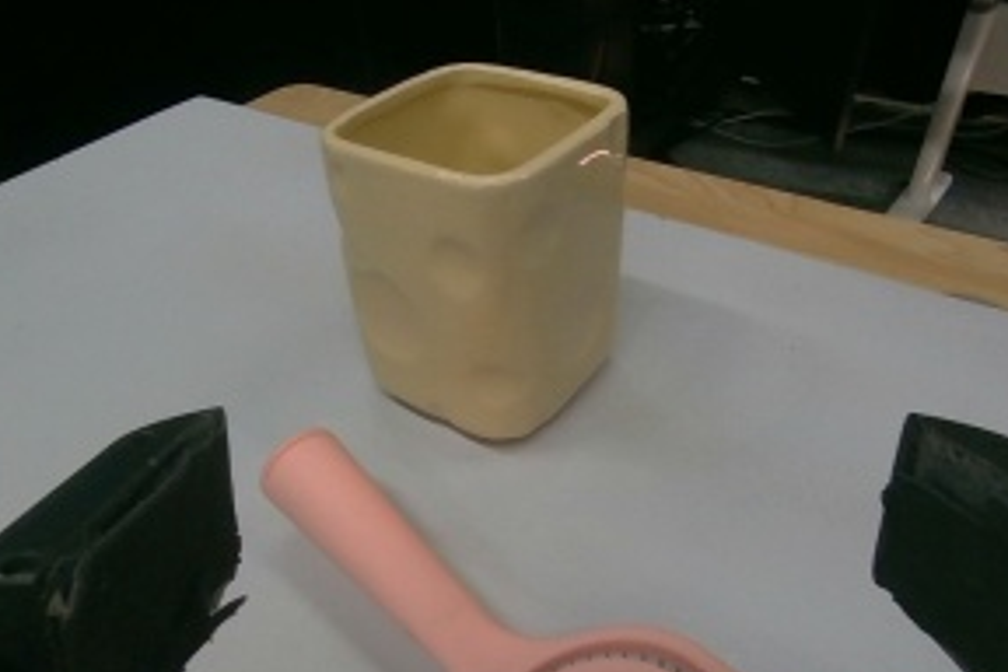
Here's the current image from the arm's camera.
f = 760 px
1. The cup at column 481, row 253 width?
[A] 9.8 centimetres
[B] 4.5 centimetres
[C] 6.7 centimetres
[A] 9.8 centimetres
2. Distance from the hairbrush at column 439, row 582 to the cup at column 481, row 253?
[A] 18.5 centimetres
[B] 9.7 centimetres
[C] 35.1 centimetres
[B] 9.7 centimetres
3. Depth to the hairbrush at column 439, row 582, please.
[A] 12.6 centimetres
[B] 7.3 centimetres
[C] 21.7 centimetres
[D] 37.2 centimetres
[C] 21.7 centimetres
